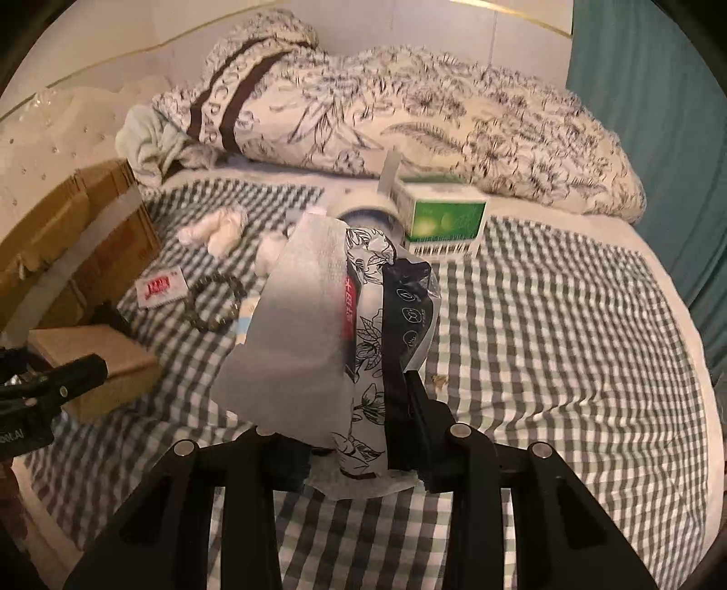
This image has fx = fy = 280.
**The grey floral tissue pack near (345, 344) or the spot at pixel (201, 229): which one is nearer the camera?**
The grey floral tissue pack near (345, 344)

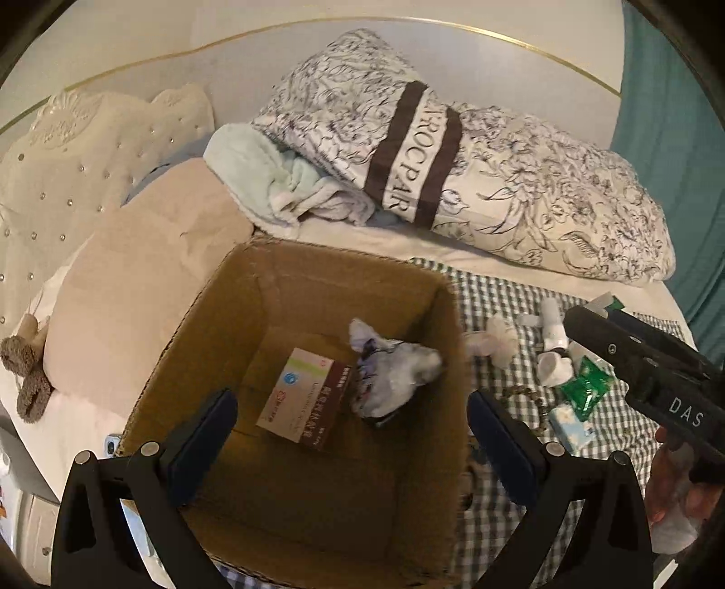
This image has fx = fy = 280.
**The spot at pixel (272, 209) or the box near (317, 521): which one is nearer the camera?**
The box near (317, 521)

